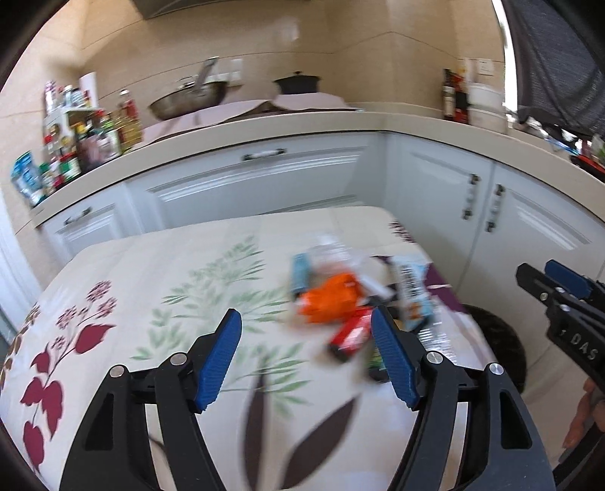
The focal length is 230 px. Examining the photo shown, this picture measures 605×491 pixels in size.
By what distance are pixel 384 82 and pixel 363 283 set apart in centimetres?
87.0

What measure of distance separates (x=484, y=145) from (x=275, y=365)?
551mm

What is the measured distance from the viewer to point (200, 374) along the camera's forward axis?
6.9 cm

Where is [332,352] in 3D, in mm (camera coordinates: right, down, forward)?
(22, 79, 173)

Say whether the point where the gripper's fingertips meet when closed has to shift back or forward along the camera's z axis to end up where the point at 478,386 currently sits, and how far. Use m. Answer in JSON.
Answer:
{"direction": "back", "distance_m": 0.072}

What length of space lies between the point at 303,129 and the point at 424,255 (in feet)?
1.54

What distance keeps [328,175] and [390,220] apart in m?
0.37

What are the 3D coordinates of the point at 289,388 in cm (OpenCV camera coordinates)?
(-1.3, 10.5, 15.9)

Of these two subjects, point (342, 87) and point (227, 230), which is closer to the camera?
point (227, 230)

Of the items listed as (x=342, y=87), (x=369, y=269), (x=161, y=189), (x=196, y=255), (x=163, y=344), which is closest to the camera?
(x=163, y=344)

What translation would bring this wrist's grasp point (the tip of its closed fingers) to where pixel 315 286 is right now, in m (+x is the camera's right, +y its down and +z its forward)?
(0.011, 0.001, 0.123)

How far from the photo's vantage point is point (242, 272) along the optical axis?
285mm

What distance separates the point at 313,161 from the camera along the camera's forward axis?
0.64 m

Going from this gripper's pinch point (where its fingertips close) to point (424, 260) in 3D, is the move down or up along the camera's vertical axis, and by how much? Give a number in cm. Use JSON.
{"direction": "up", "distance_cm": 2.6}

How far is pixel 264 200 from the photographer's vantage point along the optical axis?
650 millimetres

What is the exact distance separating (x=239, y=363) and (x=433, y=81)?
112.2 cm

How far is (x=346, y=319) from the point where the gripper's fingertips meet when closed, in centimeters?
8.1

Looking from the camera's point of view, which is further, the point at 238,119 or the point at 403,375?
the point at 238,119

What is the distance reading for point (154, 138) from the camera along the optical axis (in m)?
0.52

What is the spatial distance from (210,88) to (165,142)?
0.30 metres

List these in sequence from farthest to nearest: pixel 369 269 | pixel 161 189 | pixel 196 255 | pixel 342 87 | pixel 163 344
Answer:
pixel 342 87 → pixel 161 189 → pixel 196 255 → pixel 369 269 → pixel 163 344

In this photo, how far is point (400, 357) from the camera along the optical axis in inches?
3.11

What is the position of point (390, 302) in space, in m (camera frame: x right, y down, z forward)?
(0.083, 0.048, 0.213)

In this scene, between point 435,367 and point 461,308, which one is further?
point 461,308

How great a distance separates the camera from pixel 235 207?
2.060 feet

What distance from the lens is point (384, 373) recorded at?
0.484 feet

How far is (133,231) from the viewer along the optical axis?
52.8 cm
